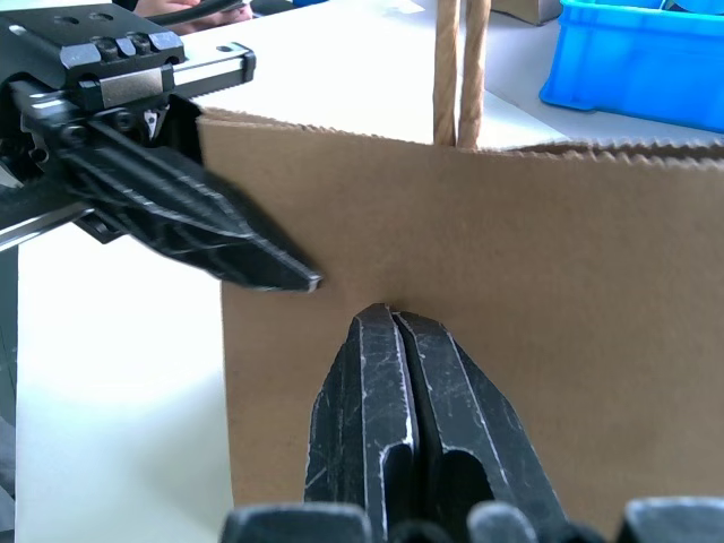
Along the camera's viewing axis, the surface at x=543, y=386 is 93 mm out.
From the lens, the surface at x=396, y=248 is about 96 mm away.
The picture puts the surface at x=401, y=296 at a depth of 98 mm.
